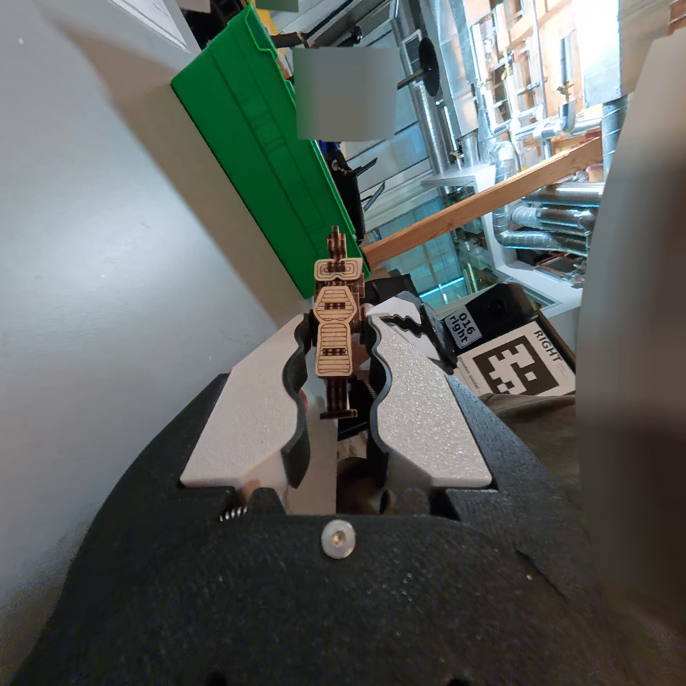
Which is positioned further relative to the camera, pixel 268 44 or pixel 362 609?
pixel 268 44

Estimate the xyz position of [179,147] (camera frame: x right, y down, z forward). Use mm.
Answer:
(-141, -169, 248)

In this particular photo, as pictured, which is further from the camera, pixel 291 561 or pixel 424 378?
pixel 424 378

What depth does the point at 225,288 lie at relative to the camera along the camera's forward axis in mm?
229

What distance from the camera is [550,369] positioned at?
0.74 metres

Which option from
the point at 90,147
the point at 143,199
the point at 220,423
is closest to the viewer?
the point at 220,423

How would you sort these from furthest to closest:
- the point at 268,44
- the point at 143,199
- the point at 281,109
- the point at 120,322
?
the point at 268,44 → the point at 281,109 → the point at 143,199 → the point at 120,322

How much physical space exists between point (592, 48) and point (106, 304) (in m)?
3.04

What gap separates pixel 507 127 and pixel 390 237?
225.4 centimetres

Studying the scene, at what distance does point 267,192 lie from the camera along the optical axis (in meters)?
0.34

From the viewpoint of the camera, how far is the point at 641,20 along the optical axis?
1.64 m

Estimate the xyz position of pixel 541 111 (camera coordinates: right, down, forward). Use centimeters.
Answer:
(213.9, -250.2, 310.8)

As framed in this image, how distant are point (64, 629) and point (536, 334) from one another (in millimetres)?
922

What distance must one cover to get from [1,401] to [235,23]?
1.114 ft

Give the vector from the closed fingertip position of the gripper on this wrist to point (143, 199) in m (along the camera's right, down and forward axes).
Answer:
(-0.124, -0.075, 0.026)

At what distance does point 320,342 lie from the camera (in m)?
0.12

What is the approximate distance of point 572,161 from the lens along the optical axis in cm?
241.0

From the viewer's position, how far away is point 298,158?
1.027 feet

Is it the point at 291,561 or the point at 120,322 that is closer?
the point at 291,561

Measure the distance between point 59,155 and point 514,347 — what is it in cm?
88.7

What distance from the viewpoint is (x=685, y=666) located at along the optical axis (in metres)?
0.16

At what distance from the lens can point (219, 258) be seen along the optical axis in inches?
9.39

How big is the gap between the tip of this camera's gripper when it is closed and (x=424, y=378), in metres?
0.07

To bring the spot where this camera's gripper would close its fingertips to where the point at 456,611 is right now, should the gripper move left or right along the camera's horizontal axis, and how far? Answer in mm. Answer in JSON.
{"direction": "right", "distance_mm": 17}

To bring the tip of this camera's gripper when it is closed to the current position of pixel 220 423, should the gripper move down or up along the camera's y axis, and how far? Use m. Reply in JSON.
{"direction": "down", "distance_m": 0.036}

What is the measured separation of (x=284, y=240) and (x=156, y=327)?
0.26 m

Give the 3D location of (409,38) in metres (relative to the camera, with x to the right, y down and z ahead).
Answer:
(1.089, -5.008, 4.727)
